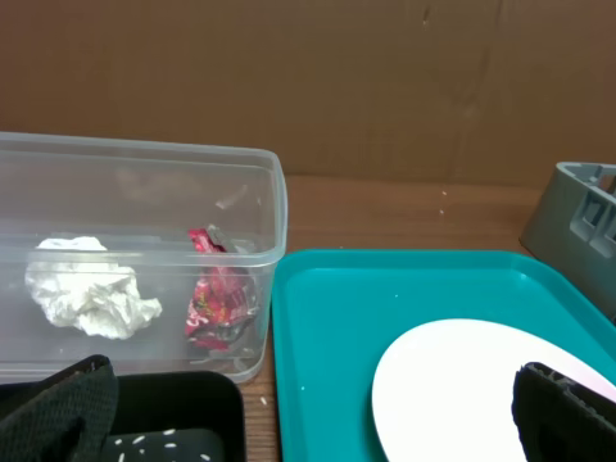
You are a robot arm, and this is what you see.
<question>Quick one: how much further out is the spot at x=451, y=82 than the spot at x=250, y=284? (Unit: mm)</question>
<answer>Roughly 321 millimetres.</answer>
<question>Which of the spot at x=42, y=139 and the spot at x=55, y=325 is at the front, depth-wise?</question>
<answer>The spot at x=55, y=325.</answer>
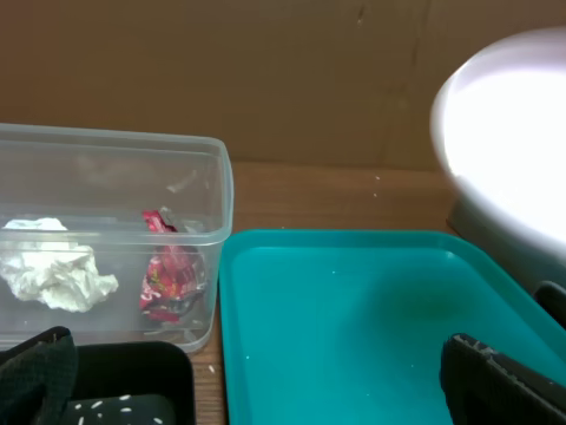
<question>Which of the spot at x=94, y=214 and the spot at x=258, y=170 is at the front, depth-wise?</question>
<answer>The spot at x=94, y=214.</answer>
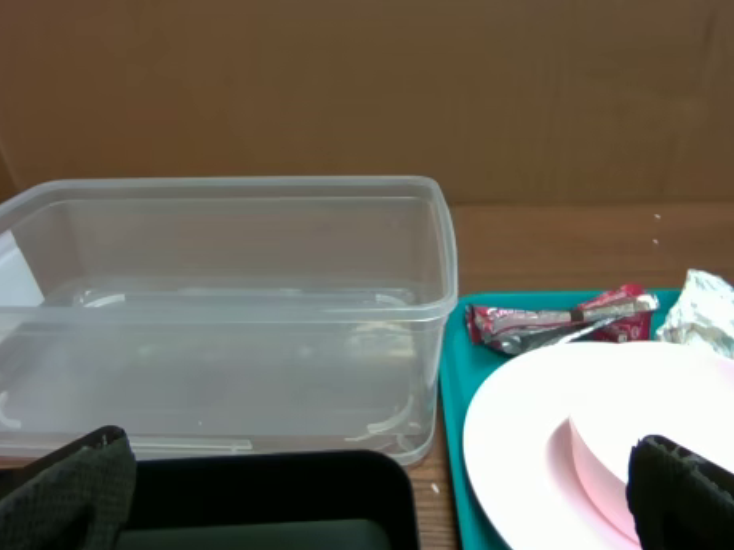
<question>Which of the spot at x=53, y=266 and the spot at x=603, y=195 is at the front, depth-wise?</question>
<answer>The spot at x=53, y=266.</answer>
